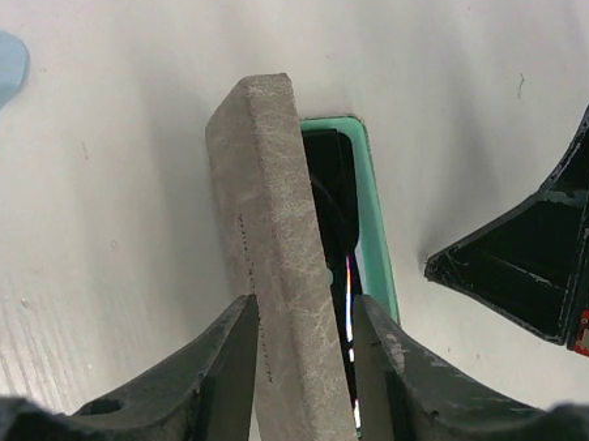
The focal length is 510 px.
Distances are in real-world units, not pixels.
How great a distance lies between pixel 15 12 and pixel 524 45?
0.943 ft

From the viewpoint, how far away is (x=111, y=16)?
24.2 cm

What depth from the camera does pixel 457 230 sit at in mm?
293

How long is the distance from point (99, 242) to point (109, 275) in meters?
0.016

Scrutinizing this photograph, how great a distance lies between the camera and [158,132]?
0.243 meters

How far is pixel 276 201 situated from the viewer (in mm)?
173

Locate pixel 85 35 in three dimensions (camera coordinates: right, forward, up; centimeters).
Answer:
(-9.5, 23.7, 8.4)

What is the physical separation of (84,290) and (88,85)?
93 millimetres

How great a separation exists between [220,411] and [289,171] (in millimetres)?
106

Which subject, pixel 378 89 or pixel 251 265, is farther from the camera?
pixel 378 89

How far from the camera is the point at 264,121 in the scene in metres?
0.174

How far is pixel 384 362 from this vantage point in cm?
9.1

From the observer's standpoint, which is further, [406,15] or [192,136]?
[406,15]

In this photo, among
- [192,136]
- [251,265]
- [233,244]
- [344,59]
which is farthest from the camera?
[344,59]

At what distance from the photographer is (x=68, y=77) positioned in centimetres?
23.3

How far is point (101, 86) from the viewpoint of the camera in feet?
0.778

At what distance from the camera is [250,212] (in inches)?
7.55

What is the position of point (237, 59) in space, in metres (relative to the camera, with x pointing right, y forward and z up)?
(-0.029, 0.260, 0.081)

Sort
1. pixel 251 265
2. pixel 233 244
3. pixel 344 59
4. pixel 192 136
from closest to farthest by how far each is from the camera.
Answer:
pixel 251 265
pixel 233 244
pixel 192 136
pixel 344 59

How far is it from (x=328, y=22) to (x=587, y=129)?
14.9cm

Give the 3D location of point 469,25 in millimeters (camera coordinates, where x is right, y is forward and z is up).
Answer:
(107, 312, 119)

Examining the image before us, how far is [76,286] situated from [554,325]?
20.9cm
